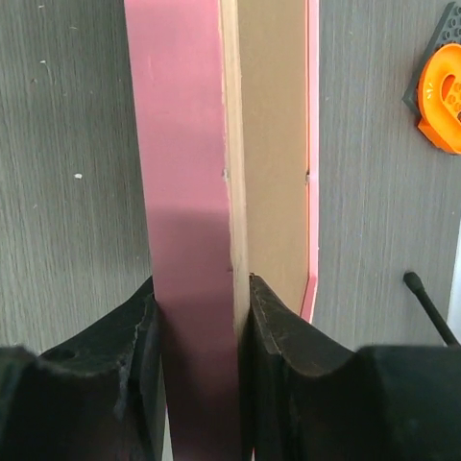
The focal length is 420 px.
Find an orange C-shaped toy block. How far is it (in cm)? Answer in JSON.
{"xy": [454, 134], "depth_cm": 48.6}
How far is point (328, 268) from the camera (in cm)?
46.3
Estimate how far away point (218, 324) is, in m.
0.104
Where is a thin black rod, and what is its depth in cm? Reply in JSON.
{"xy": [412, 280], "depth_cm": 52.6}
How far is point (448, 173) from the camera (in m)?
0.540
